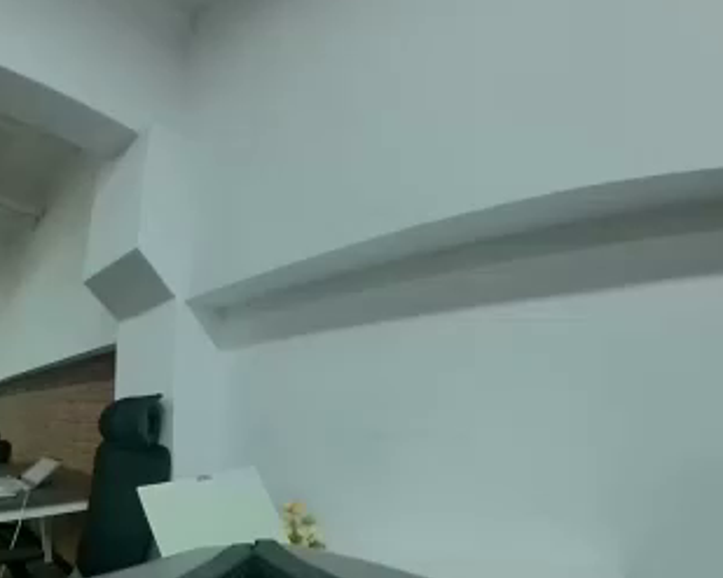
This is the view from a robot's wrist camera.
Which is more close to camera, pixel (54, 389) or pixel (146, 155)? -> pixel (146, 155)
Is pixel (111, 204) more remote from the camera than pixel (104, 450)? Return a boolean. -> true
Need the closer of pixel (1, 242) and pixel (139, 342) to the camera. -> pixel (139, 342)
